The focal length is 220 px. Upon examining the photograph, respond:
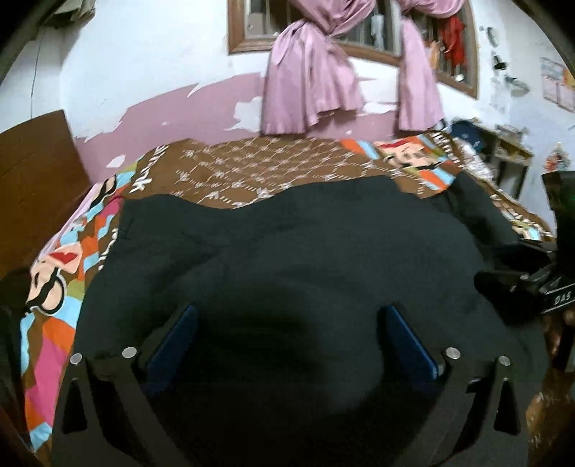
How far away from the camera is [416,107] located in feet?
2.94

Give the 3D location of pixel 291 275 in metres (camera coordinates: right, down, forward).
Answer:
(0.002, 0.020, 0.127)

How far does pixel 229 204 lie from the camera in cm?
39.6

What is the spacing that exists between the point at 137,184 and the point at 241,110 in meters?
0.58

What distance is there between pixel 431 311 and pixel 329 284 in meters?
0.07

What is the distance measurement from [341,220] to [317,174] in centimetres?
38.0

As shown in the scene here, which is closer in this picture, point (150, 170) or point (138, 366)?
point (138, 366)

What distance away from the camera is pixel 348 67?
2.523ft

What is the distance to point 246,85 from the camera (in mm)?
787

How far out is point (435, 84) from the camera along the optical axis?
829 millimetres

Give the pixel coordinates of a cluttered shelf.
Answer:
(503, 151)

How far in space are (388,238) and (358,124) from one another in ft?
3.56

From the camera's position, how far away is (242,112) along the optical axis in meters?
0.86

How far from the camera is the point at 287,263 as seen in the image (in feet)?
0.44

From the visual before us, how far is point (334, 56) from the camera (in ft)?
2.41

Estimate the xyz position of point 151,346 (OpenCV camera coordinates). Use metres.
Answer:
(-0.055, 0.042, 0.068)

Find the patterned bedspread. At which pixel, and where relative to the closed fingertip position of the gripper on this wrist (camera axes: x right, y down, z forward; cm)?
(273, 169), offset (-4.8, -25.5, 51.5)

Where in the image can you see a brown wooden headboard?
(36,165)

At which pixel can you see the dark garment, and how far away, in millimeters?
(288, 259), 137 millimeters

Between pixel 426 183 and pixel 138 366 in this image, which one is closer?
pixel 138 366

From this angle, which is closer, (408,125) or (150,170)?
(150,170)
